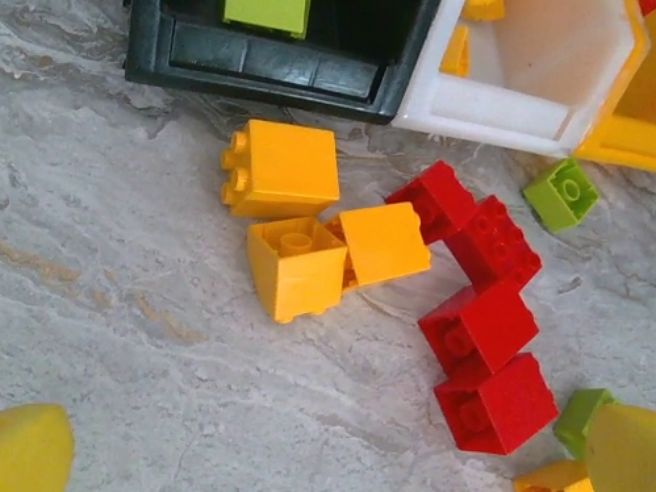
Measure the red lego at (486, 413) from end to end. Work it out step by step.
True span: about 4.9 cm
Endpoints: (450, 428), (549, 389)
Apparent span = sqrt((549 - 450)^2 + (428 - 389)^2) = 106 px
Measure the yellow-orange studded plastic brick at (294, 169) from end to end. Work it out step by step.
True span: about 4.9 cm
Endpoints: (224, 169), (337, 169)
Apparent span = 337 - 224 = 113 px
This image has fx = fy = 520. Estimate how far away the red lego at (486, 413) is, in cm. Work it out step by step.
Depth = focal length * true span / apparent span = 520 * 4.9 / 106 = 24.0 cm
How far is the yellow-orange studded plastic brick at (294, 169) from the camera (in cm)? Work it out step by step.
Depth = focal length * true span / apparent span = 520 * 4.9 / 113 = 22.5 cm
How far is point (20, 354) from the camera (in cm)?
17.9
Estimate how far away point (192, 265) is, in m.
0.21
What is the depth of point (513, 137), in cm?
27.4
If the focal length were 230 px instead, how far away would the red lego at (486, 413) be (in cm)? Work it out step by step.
Depth = focal length * true span / apparent span = 230 * 4.9 / 106 = 10.6 cm
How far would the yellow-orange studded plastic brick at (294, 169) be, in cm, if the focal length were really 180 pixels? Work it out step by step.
Depth = focal length * true span / apparent span = 180 * 4.9 / 113 = 7.8 cm
